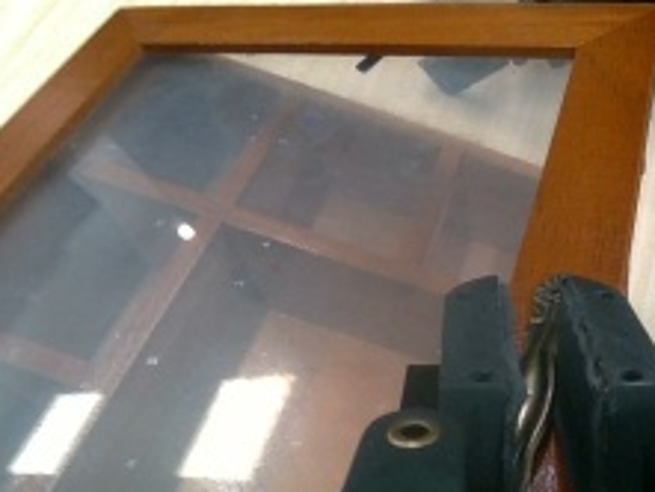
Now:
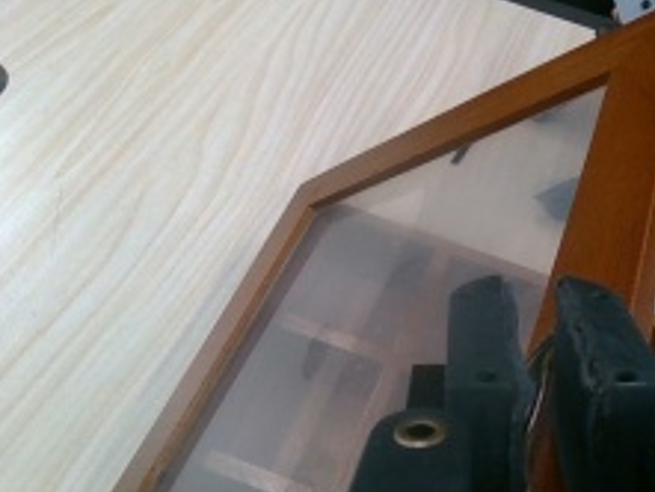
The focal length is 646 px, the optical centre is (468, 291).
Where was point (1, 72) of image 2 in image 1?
out of view
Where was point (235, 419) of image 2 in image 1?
out of view
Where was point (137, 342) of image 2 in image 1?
out of view
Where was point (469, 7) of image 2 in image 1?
out of view
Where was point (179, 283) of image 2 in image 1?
out of view
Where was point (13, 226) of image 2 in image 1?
out of view
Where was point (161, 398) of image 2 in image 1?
out of view
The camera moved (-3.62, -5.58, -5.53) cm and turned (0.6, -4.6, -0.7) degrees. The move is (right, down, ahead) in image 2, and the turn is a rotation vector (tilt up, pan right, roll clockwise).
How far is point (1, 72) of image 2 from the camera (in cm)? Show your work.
Match in image 1: out of view, so can't triangulate
Estimated depth ≈ 39.0 cm
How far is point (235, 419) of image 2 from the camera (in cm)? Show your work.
Match in image 1: out of view, so can't triangulate
Estimated depth ≈ 25.3 cm
